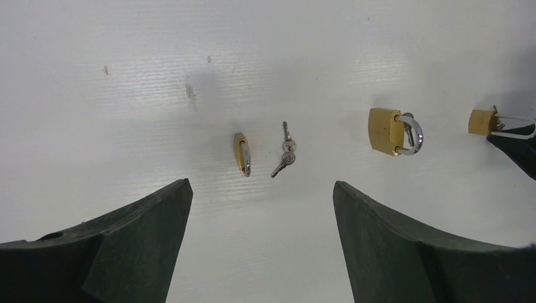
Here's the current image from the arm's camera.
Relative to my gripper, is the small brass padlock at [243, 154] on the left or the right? left
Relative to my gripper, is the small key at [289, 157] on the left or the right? right
